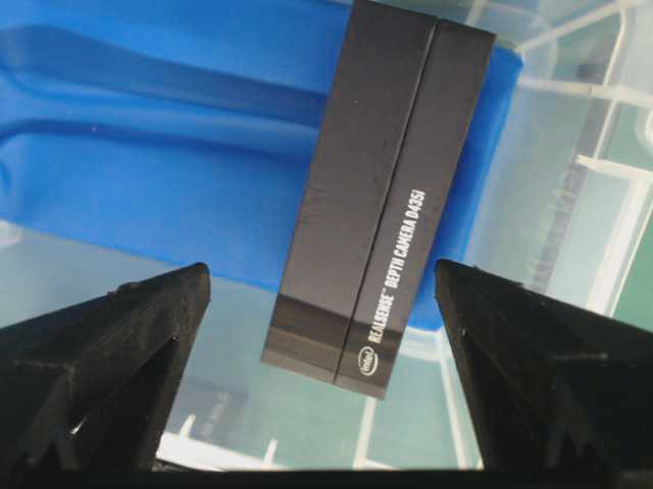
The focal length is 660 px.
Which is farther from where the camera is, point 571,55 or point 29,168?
point 29,168

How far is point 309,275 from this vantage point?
0.253m

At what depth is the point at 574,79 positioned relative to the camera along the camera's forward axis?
227 mm

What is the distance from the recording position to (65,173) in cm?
35.7

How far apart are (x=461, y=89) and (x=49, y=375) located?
7.04 inches

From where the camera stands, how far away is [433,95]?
231mm

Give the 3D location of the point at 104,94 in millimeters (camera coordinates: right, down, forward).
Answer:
(-114, -83, 347)

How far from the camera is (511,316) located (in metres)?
0.113

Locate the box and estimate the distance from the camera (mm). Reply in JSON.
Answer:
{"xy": [384, 195], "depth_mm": 241}

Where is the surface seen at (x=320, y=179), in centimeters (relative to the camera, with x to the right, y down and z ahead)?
(-0.1, -2.7, 24.4)

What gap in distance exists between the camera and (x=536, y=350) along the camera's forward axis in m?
0.102

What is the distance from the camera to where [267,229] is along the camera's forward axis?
34.6 centimetres

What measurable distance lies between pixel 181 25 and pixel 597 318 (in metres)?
0.279

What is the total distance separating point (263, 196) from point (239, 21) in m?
0.086

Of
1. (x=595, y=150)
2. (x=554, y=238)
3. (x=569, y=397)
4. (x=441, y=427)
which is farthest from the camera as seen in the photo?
(x=441, y=427)

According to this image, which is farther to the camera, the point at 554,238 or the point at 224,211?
the point at 224,211

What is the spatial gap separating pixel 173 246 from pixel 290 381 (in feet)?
0.314

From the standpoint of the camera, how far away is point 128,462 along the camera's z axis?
0.385 ft
